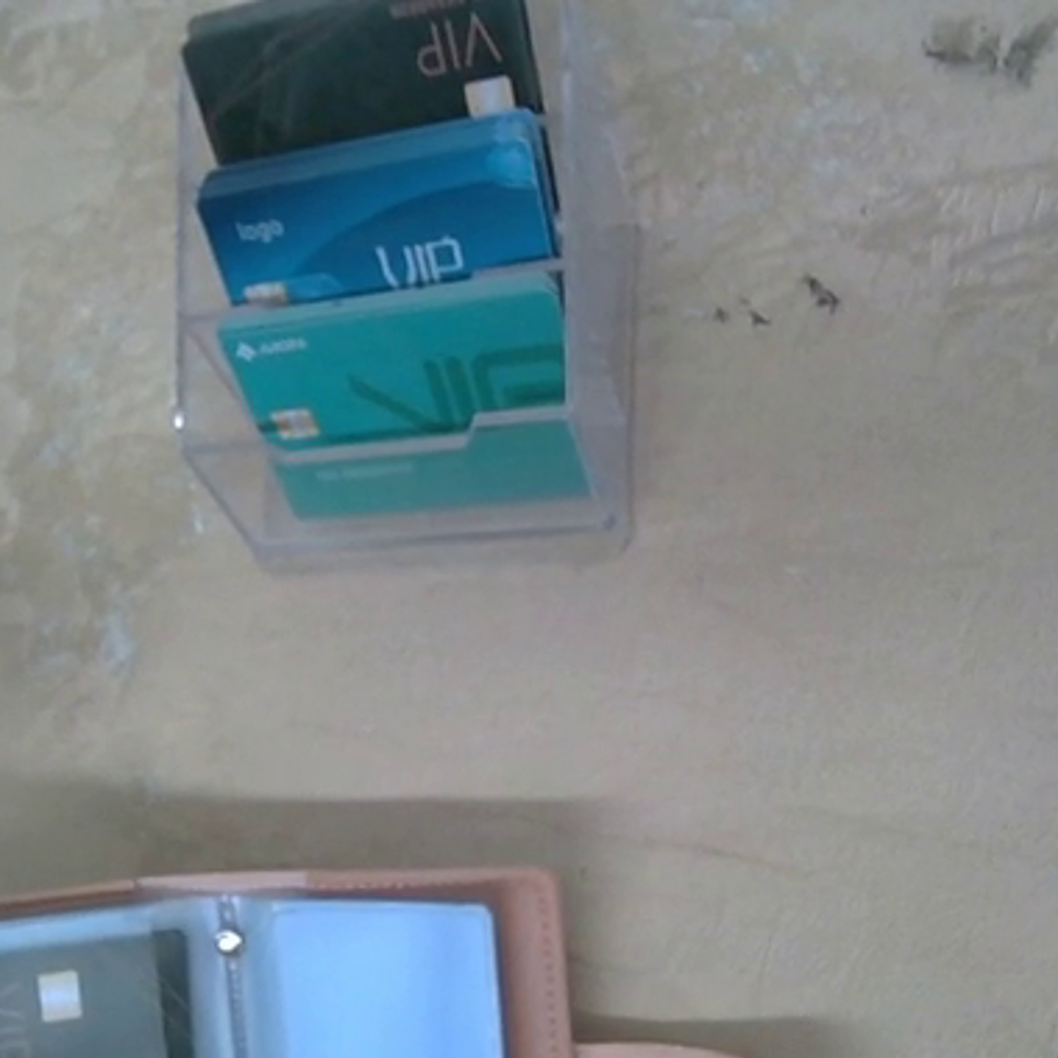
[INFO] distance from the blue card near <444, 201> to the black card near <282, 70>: 5.4 cm.
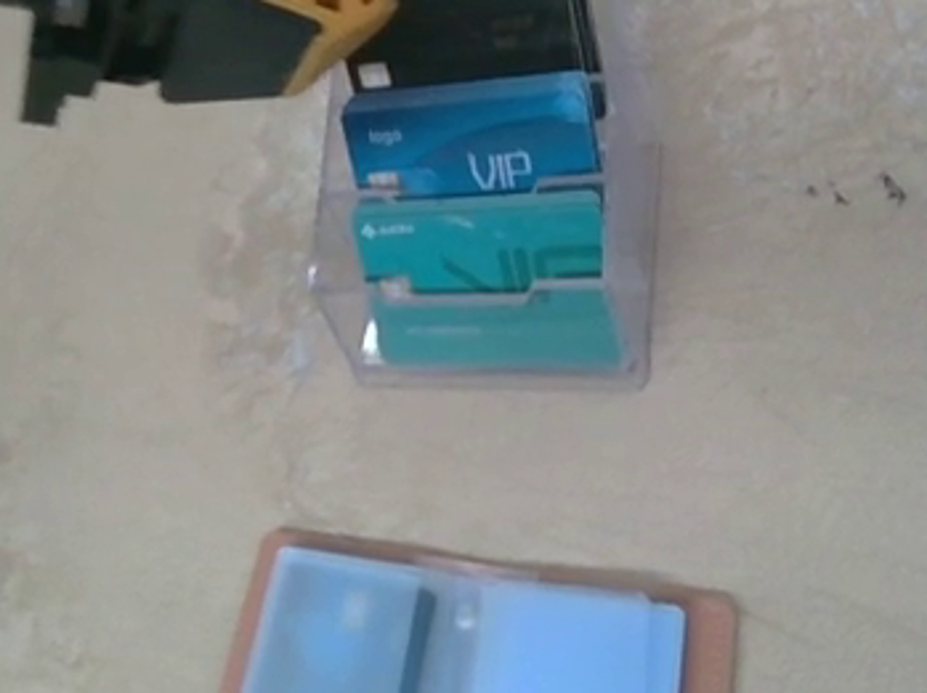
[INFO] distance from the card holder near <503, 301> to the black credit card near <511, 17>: 9.3 cm.
